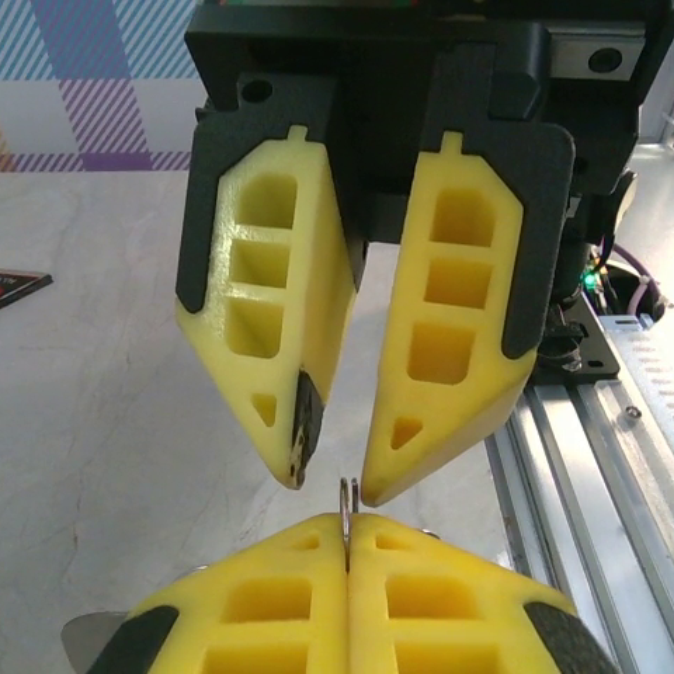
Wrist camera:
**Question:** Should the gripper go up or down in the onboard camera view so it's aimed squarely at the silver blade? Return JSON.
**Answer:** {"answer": "down"}

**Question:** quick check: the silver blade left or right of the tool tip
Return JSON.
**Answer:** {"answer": "left"}

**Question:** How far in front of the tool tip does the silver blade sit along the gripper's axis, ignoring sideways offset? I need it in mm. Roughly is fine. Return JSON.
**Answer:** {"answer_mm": 102}

